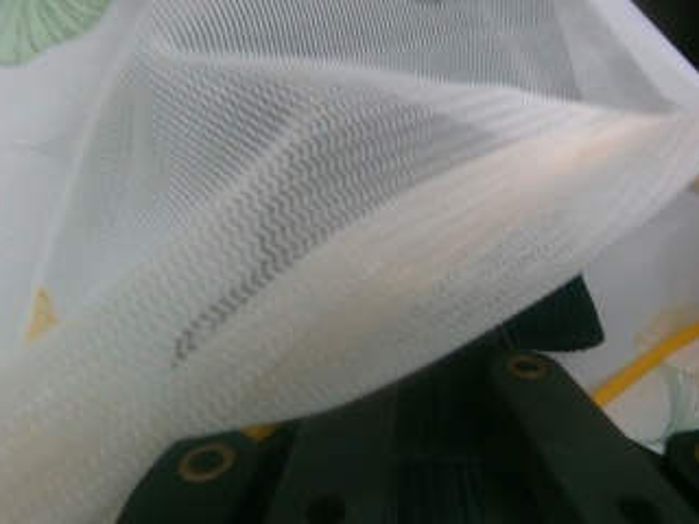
How far into the scene is point (549, 254), counting from the camera? [centimetres] -> 7.9
Need depth of point (525, 424) from the camera. [centimetres] -> 6.1
Point (110, 127) vs point (223, 413), which is nearer the lens? -> point (223, 413)
